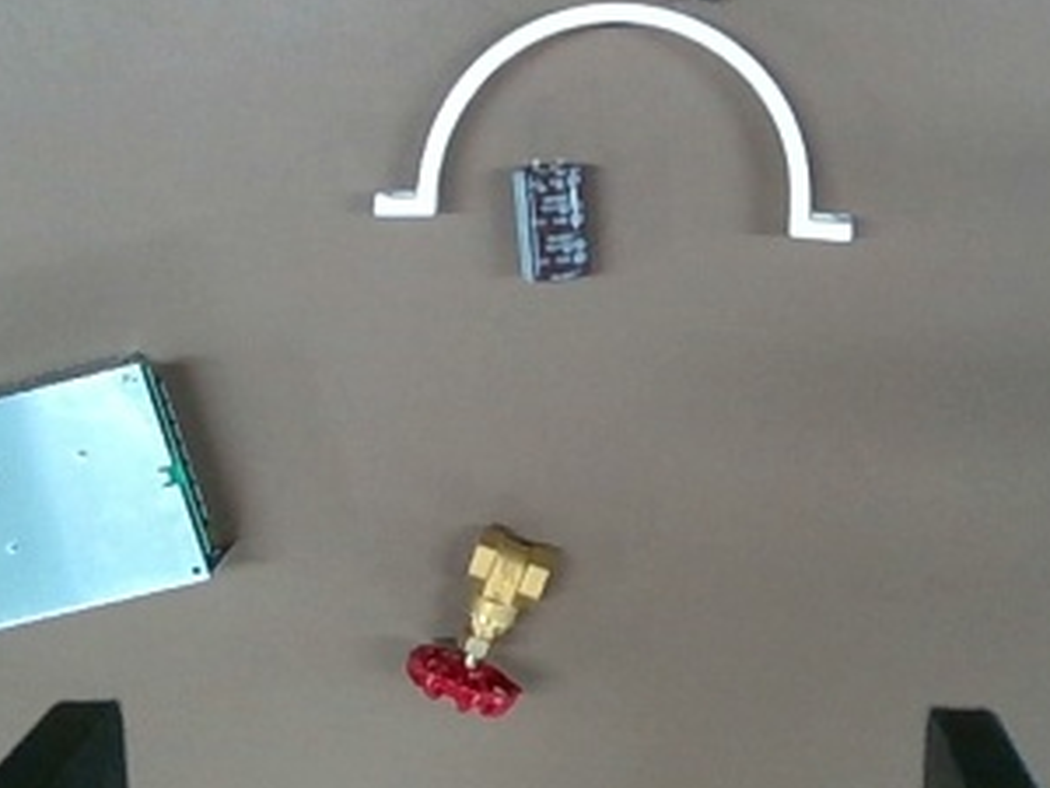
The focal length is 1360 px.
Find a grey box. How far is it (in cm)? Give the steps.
Location: (33, 499)
Edge pixels: (11, 385), (65, 610)
Span in the image = √((65 − 11)² + (610 − 385)²) = 231 px
Actual span ≈ 10.0 cm
Depth = focal length × actual span / span in the image = 1360 × 10.0 / 231 = 58.9 cm
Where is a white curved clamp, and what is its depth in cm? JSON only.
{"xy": [407, 201], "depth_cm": 56.0}
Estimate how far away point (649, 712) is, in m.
0.627
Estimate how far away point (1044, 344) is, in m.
0.593
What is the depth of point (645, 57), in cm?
57.3
